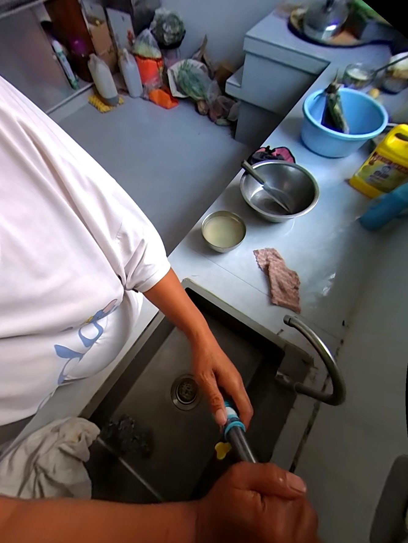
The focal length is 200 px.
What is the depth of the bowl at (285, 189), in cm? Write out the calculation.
Edges: (240, 190), (319, 190)
Physical span: about 29.6 cm
Span in pixels = 319 - 240 = 79 px
Depth = focal length * physical span / span in pixels = 200 * 29.6 / 79 = 74.9 cm
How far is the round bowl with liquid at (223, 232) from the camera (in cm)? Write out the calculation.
Edges: (201, 232), (246, 232)
Physical span: about 15.7 cm
Span in pixels = 246 - 201 = 45 px
Depth = focal length * physical span / span in pixels = 200 * 15.7 / 45 = 69.8 cm
